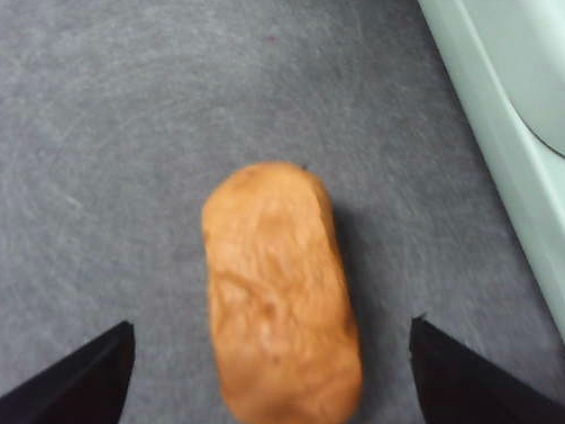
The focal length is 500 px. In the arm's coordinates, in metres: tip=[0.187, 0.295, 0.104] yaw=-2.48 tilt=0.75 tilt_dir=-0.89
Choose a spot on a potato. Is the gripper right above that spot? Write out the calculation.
Potato: pixel (280, 297)
Going straight down, the gripper lands at: (275, 356)
Error right in the picture ≈ 0.001 m
Error up in the picture ≈ 0.018 m
Picture right, in the arm's axes = (cos(yaw), sin(yaw)) = (cos(-2.48), sin(-2.48)) = (-0.789, -0.614)
Picture up, in the arm's axes = (-sin(yaw), cos(yaw)) = (0.614, -0.789)
Move = error right * picture right + error up * picture up = 0.001 * (-0.789, -0.614) + 0.018 * (0.614, -0.789) = (0.010, -0.015) m
Goal = tip + move = (0.187, 0.295) + (0.010, -0.015) = (0.197, 0.280) m
Distance to move = sqrt(0.010^2 + (-0.015)^2) = 0.018 m
Lined up (within 0.02 m)? 0.018 < 0.02, so yes
